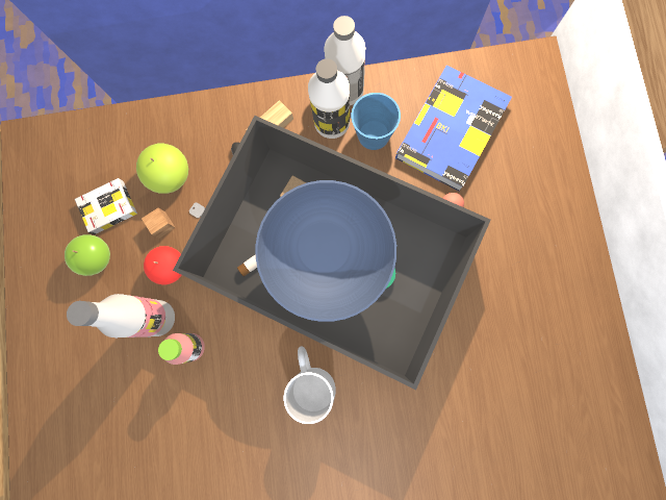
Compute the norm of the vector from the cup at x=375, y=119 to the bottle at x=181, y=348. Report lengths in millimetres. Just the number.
490
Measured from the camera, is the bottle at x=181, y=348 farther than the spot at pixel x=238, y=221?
nope
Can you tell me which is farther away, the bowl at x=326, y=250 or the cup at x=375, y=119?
cup
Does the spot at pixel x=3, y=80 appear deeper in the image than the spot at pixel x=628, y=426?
yep
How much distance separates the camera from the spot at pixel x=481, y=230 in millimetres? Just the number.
680
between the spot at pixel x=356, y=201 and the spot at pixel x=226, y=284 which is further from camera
spot at pixel x=226, y=284
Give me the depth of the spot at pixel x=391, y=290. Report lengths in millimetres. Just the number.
787
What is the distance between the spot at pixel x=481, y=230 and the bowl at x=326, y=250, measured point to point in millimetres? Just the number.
225
